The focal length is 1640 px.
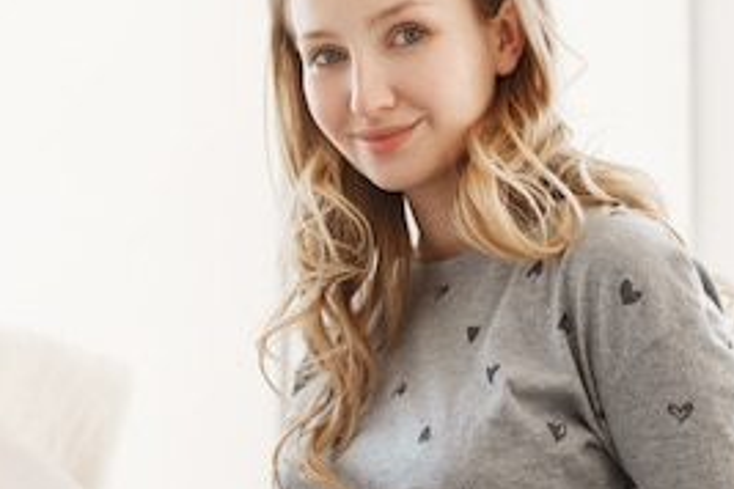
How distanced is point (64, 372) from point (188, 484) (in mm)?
870

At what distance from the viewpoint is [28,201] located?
111 inches

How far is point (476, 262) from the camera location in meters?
1.12

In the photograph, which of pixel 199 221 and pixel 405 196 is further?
pixel 199 221

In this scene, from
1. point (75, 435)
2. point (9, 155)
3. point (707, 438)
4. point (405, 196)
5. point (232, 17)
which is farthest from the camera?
point (232, 17)

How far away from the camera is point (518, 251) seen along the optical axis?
3.44 ft

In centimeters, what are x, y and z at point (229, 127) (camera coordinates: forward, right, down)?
(326, -27, -23)

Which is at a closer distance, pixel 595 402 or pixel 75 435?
pixel 595 402

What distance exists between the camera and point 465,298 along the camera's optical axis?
1.11m

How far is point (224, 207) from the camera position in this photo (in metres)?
3.23

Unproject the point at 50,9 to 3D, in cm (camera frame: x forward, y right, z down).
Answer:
(290, -55, -41)

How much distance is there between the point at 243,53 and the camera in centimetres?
330

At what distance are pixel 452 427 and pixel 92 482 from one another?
1.34 metres

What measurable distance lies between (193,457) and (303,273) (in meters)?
1.93

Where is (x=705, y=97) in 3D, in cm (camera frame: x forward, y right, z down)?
(319, 65, -28)

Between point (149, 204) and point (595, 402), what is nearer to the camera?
point (595, 402)

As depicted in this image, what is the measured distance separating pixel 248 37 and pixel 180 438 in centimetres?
83

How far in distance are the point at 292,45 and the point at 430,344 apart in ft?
0.89

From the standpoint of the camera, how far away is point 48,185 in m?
2.86

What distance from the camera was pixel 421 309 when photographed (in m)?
1.15

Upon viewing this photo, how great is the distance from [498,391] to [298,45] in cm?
31

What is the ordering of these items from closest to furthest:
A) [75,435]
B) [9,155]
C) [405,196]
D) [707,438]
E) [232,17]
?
[707,438] → [405,196] → [75,435] → [9,155] → [232,17]

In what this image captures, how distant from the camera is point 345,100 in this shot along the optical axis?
1.13m
